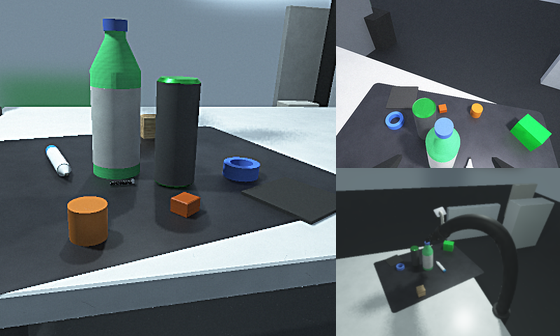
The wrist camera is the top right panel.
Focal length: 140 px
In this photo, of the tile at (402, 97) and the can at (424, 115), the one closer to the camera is the can.
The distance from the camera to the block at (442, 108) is 45.2 centimetres.
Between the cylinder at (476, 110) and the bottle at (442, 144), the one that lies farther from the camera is the cylinder.
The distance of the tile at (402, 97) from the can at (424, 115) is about 21.5 centimetres.
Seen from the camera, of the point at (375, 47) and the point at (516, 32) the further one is the point at (516, 32).
